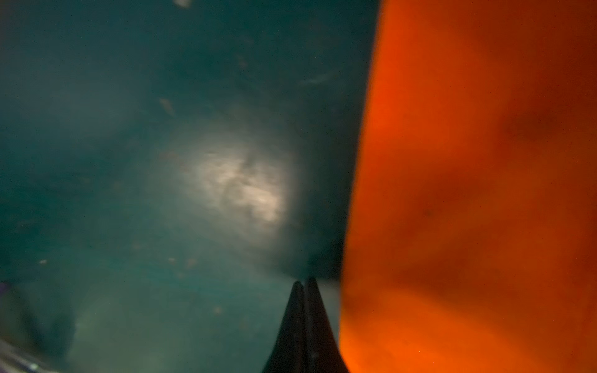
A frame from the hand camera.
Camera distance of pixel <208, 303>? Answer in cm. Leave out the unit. 11.7
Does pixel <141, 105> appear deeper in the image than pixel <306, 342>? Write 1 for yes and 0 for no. 1
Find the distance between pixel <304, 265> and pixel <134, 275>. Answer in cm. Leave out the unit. 9.9
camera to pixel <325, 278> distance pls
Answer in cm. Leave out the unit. 10.1
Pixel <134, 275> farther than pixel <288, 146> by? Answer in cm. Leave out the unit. 3.2
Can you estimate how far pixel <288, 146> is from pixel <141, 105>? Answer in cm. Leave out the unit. 6.7
